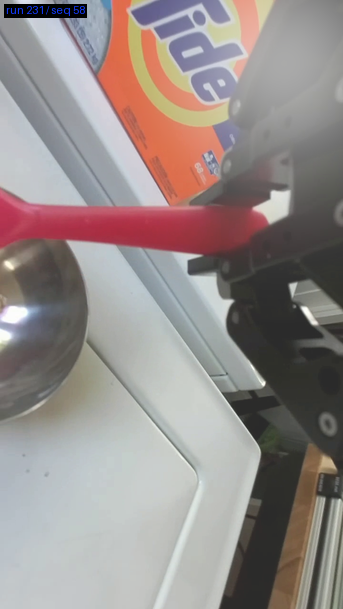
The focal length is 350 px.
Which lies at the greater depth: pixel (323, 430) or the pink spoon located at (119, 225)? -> the pink spoon located at (119, 225)
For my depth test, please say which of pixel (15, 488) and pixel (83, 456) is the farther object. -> pixel (83, 456)
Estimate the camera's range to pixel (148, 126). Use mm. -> approx. 356 mm
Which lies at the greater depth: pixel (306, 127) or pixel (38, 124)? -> pixel (38, 124)
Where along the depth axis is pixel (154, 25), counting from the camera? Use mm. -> approx. 301 mm
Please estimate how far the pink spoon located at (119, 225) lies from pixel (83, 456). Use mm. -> approx. 191 mm
